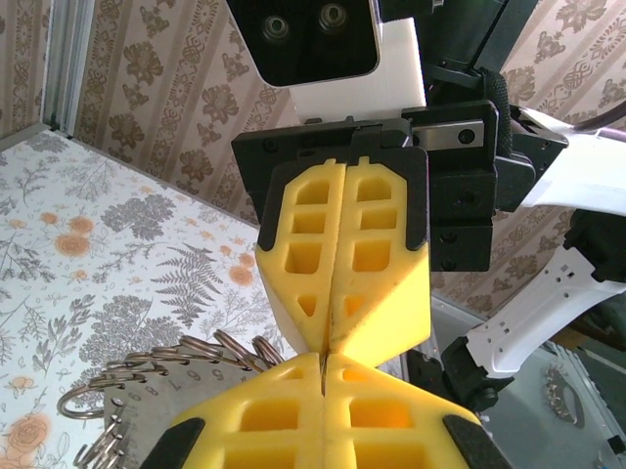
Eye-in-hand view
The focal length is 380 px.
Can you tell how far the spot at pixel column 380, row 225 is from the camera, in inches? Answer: 4.4 inches
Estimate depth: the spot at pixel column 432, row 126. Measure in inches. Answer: 5.6 inches
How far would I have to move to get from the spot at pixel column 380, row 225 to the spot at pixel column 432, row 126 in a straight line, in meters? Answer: 0.055 meters
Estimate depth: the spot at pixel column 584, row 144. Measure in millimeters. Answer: 271 millimeters
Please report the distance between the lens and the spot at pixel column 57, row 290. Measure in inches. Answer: 17.6 inches
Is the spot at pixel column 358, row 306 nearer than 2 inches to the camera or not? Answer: No
